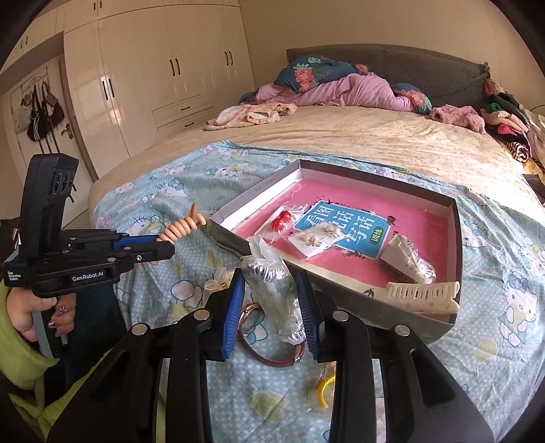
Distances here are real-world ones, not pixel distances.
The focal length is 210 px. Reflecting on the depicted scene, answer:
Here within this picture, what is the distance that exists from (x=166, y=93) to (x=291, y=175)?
2.171 metres

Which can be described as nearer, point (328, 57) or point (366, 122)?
point (366, 122)

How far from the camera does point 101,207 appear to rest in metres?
0.492

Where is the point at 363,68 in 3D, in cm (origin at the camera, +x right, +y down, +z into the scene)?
(78.8, -132.1, 128.6)

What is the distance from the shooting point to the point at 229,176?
1.491ft

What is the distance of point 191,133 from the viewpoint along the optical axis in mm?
1125

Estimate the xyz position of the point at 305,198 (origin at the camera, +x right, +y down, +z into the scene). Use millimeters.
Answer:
(58, -43, 347)

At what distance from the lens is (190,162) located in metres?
0.605

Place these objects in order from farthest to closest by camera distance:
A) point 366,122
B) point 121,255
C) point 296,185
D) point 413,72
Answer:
point 413,72
point 366,122
point 296,185
point 121,255

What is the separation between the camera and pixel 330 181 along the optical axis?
14.64 inches

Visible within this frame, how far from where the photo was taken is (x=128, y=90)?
138.4 centimetres

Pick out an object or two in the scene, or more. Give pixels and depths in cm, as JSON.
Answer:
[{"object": "wardrobe", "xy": [164, 78], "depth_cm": 159.9}, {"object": "cream comb", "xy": [422, 296], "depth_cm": 13.5}, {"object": "pink floor", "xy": [429, 238], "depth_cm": 22.7}, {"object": "bag", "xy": [283, 220], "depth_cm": 27.3}]

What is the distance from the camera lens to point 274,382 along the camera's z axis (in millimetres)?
140

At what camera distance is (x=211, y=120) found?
47.68 inches

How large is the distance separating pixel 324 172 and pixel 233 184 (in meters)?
0.176

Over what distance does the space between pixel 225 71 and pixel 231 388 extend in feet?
9.622

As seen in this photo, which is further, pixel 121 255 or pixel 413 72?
pixel 413 72

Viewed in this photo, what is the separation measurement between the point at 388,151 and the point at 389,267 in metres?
0.429
